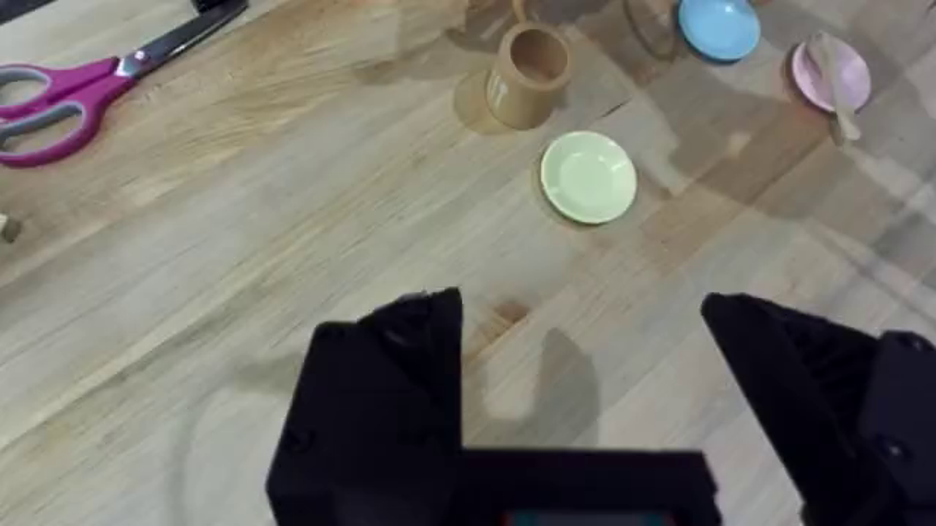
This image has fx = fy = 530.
Let's figure out how wide the cup at pixel column 531, row 72 is.
=> 56 millimeters
checking depth order, the light blue plate at pixel column 720, row 22 or the cup at pixel column 531, row 72 nearer the camera?
=> the cup
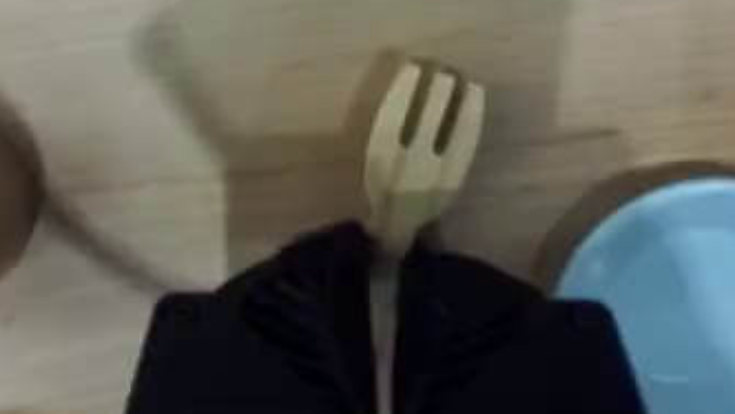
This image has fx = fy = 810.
Let's figure out how wide the wooden fork at pixel column 426, row 131 is.
=> 26 millimeters
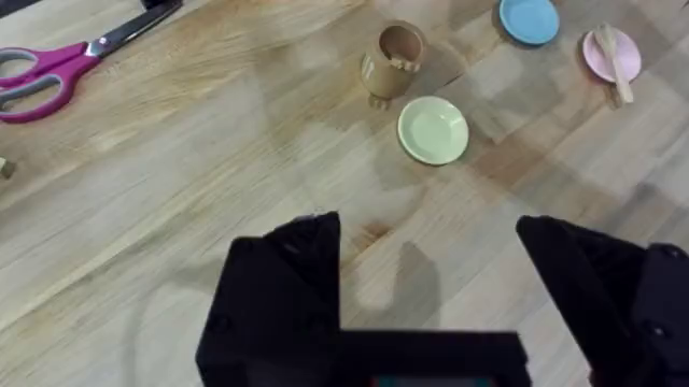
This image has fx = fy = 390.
Let's figure out how wide the pale yellow-green plate at pixel column 432, row 124 is.
=> 79 millimeters
